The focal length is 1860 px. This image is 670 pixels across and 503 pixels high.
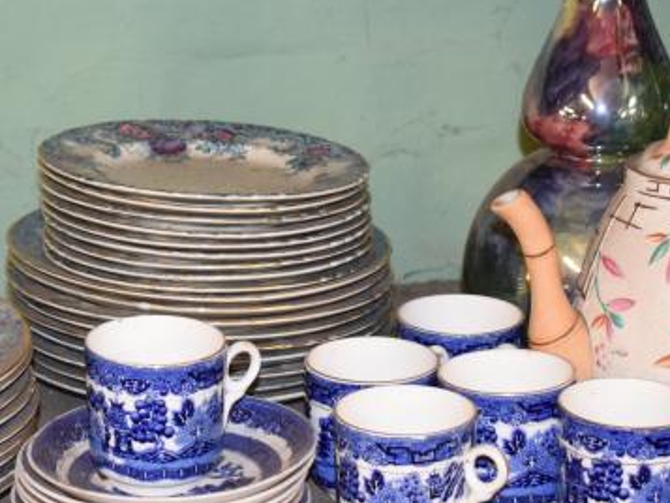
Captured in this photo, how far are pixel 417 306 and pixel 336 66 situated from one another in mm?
341

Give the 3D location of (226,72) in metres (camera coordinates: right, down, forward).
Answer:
(-0.09, -0.16, 1.60)

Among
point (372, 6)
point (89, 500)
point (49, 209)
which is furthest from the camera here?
point (372, 6)

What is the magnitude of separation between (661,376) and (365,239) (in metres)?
0.26

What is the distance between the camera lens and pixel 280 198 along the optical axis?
1.32 m

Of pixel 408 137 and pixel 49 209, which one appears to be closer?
pixel 49 209

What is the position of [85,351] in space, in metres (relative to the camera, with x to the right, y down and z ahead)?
(-0.16, 0.07, 1.21)

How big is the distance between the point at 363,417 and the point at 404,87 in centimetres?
52

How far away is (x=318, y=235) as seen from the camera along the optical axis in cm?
135

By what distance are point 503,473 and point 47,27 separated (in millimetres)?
604

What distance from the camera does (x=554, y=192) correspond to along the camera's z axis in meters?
1.46

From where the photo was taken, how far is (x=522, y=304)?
4.84ft

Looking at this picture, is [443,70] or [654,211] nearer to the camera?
[654,211]

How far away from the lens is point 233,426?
1.27 m

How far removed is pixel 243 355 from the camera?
4.42ft

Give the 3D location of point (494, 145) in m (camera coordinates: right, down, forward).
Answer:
(0.14, -0.10, 1.70)

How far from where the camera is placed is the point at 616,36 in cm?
143

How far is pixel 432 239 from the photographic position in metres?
1.71

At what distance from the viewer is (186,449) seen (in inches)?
46.5

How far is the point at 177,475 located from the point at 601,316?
306 mm

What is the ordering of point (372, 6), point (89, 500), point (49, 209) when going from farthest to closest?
point (372, 6) > point (49, 209) > point (89, 500)

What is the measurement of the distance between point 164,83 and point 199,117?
0.04 m

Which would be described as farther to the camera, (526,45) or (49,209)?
(526,45)
